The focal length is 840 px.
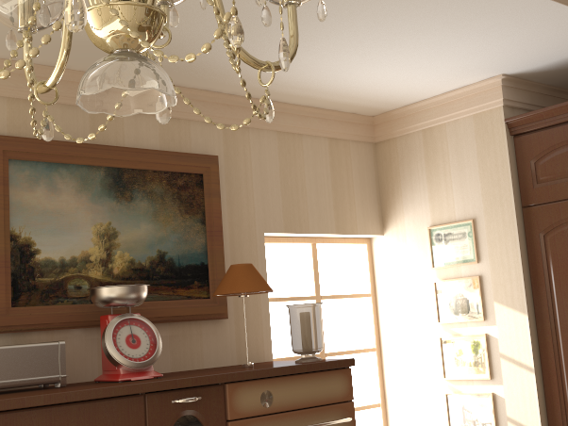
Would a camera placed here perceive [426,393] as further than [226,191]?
Yes

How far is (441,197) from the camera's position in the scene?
3.90 m

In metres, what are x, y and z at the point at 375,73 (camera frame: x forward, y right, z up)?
(3.46, 0.38, 0.58)

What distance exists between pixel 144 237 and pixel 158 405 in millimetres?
800

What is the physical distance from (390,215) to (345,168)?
331 mm

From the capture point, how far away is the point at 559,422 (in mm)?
3434

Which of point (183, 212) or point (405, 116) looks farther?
point (405, 116)

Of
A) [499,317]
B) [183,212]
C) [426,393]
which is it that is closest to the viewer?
[183,212]

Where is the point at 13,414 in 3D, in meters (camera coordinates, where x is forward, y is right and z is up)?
(2.38, -0.75, -0.56)

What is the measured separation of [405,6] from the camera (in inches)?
108

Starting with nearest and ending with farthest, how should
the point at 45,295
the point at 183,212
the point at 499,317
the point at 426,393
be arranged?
the point at 45,295
the point at 183,212
the point at 499,317
the point at 426,393

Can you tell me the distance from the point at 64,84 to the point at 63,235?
572mm

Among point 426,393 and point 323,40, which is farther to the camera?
point 426,393

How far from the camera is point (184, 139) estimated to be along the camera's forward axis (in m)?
3.49

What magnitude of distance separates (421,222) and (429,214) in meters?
0.07

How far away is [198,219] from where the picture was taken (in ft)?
11.3

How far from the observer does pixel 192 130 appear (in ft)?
11.5

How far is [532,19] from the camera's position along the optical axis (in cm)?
294

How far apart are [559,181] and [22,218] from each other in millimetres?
2135

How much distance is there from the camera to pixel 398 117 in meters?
4.09

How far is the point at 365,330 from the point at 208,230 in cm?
120

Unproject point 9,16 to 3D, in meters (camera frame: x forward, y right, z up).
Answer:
(1.02, -0.33, 0.24)

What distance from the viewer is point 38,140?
3031 millimetres
